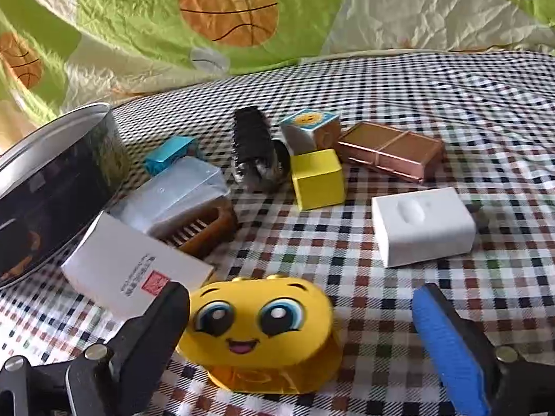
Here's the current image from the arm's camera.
Measured across, the yellow cube seen at (317,172) comes to three centimetres.
Seen from the camera, of the sun-face cube seen at (309,129) and the white charger seen at (427,224) the further one is the sun-face cube.
The distance from the yellow cube seen at (317,172) to the sun-face cube seen at (309,129) is five centimetres.
